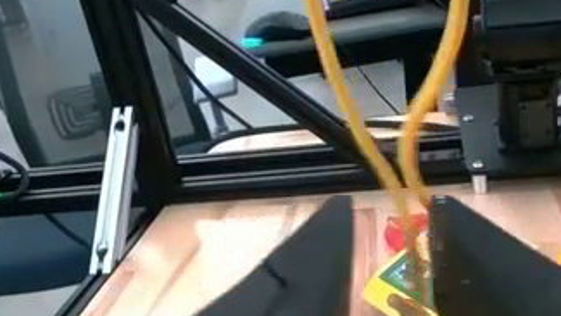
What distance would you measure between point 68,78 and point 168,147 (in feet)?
3.691

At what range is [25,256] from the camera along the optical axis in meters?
1.201

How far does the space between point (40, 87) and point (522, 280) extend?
1631 millimetres

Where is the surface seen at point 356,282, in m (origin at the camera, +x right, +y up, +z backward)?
(0.055, -0.089, -0.405)

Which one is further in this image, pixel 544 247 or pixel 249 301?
pixel 544 247

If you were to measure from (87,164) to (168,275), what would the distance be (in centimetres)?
24.7

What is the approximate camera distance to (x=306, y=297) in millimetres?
66

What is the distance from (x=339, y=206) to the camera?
0.100 meters

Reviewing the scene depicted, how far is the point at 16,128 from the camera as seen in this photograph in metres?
1.551

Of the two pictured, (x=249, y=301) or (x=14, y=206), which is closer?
(x=249, y=301)

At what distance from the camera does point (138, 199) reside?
1.852ft

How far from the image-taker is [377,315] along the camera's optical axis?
0.368 metres

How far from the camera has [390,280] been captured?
0.370 m

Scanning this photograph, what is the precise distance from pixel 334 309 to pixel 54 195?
59.7 centimetres

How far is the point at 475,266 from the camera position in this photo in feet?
0.250

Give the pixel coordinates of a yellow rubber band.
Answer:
(371, 14)

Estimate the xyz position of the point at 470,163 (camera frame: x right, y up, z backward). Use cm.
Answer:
(16.6, -0.5, -47.6)

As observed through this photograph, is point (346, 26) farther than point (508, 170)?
Yes
